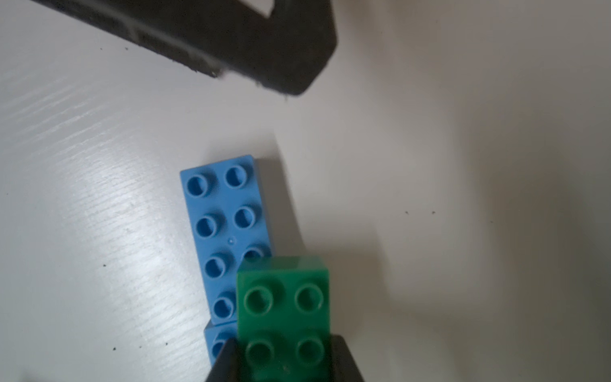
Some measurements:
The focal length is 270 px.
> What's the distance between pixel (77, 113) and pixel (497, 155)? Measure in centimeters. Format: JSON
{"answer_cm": 20.1}
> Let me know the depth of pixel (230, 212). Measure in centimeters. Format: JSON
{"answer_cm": 10.7}
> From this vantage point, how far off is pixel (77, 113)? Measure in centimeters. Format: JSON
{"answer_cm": 11.7}
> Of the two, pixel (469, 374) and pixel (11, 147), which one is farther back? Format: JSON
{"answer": "pixel (469, 374)"}
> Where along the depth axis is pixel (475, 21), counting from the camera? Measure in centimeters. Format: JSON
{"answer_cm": 14.1}
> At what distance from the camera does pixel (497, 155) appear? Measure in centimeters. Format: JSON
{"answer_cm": 14.3}
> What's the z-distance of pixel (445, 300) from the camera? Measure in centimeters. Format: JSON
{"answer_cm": 14.1}
